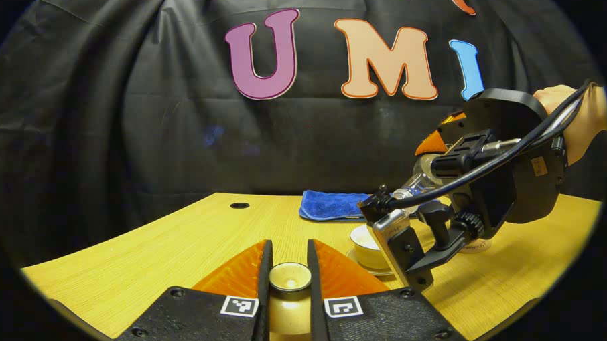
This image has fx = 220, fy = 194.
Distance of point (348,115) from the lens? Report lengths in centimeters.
Approximately 61.5 centimeters.

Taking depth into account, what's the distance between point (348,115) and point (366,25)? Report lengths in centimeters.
Looks like 37.6 centimeters.

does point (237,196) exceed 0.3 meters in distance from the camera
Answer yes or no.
yes

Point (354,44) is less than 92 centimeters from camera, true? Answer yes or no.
yes

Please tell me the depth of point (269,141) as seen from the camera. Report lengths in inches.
Roughly 25.6 inches.

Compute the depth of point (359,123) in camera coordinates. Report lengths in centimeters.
Roughly 61.9 centimeters from the viewpoint.

